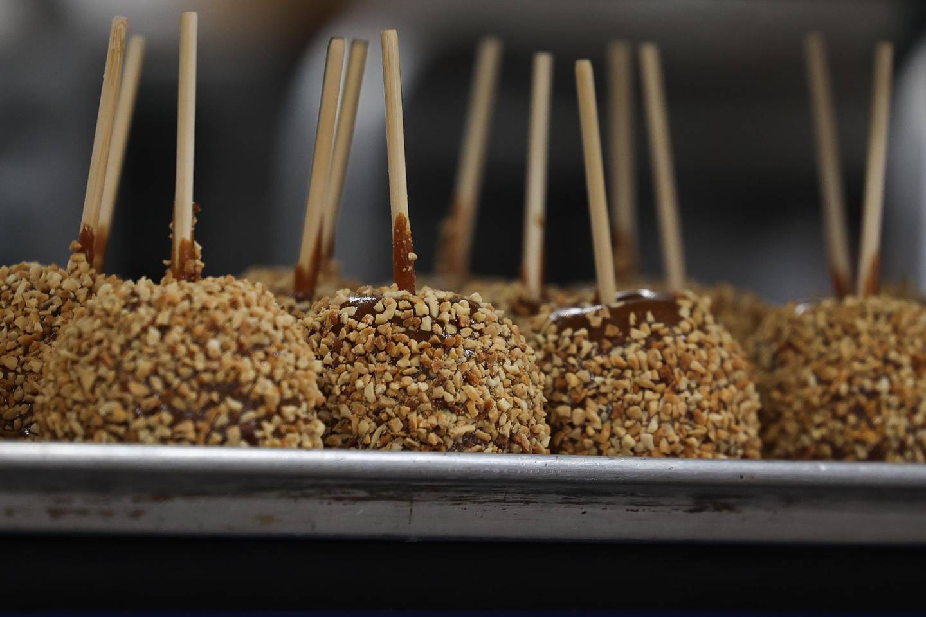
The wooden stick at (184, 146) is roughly 5 millimeters across.
